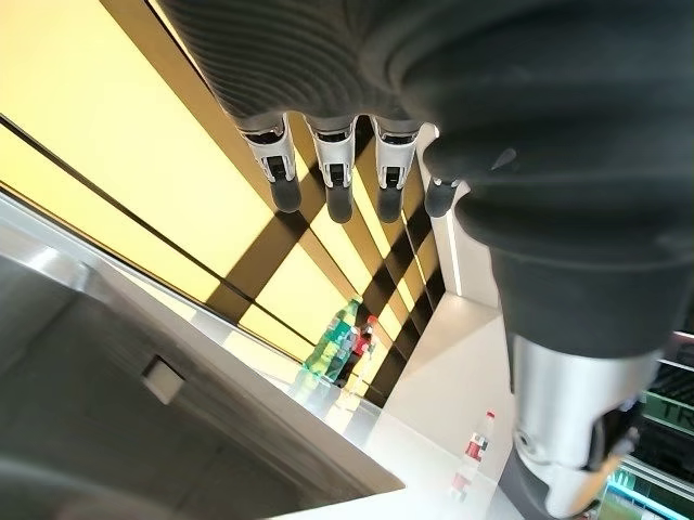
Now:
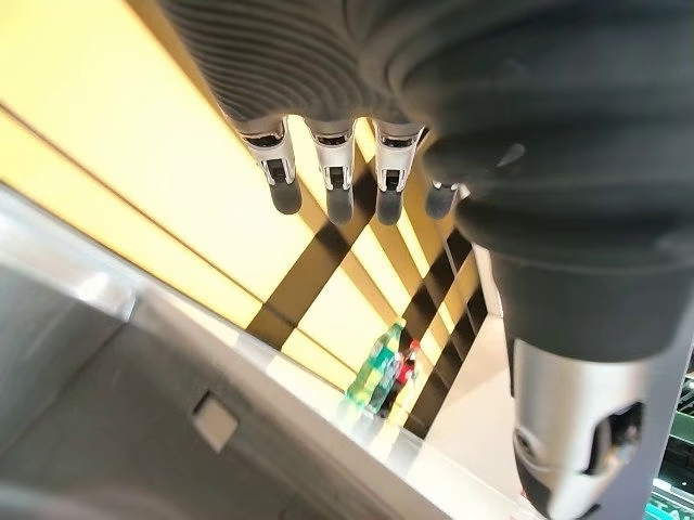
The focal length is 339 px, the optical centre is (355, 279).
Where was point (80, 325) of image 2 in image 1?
[33, 296]
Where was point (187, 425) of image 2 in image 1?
[136, 383]
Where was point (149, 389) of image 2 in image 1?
[102, 354]
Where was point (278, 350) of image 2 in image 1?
[235, 323]
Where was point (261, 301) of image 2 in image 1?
[220, 277]
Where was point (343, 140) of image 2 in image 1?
on the gripper
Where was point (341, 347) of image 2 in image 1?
[300, 321]
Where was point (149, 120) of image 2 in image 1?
[98, 92]
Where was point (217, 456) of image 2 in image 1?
[164, 408]
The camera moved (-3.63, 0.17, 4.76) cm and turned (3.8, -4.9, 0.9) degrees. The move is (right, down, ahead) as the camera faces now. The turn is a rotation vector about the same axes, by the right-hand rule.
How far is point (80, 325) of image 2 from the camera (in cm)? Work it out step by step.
In image 1: (33, 296)
Lens distortion: small
Corrected for the turn = (33, 296) rotated by (-3.8, 4.9, -0.9) degrees = (83, 321)
Disparity in y = 321 - 325 = -4 px, too small to triangulate
Depth by eye: about 40.4 cm
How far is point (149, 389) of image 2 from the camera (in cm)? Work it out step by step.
In image 1: (102, 354)
Lens distortion: small
Corrected for the turn = (102, 354) rotated by (-3.8, 4.9, -0.9) degrees = (142, 377)
Disparity in y = 377 - 389 = -12 px
Pixels from centre = 377 - 279 = 98 px
Depth = (focal length * move down - pixels from centre * move ahead) / disparity = (339 * 0.17 - 98 * 4.76) / (-12) = (57.63 - 466.48) / (-12) = -408.85 / (-12) = 34.1 cm
